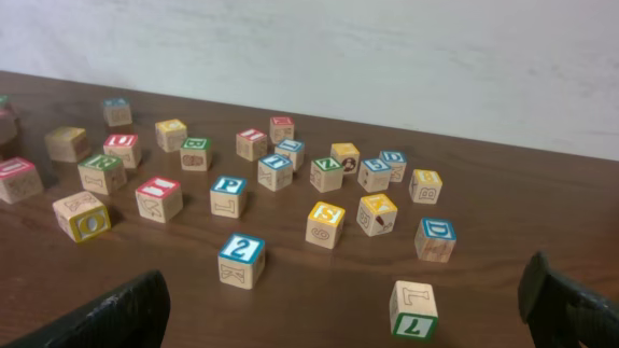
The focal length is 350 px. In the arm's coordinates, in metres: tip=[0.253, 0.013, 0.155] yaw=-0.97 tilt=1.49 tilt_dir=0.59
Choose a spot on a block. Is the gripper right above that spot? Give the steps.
Block: pixel (242, 251)
Spot straight below the gripper: below the picture
Error right in the picture ≈ -0.068 m
Error up in the picture ≈ 0.151 m
Picture right, in the arm's axes = (cos(yaw), sin(yaw)) = (cos(-0.97), sin(-0.97)) = (0.565, -0.825)
Picture up, in the arm's axes = (-sin(yaw), cos(yaw)) = (0.825, 0.565)
Move = error right · picture right + error up · picture up = -0.068 · (0.565, -0.825) + 0.151 · (0.825, 0.565) = (0.086, 0.141) m
Target = tip + move = (0.253, 0.013) + (0.086, 0.141) = (0.339, 0.154) m
Distance to move = √(0.086² + 0.141²) = 0.165 m
Lined up (within 0.02 m)? 0.165 ≥ 0.02, so no
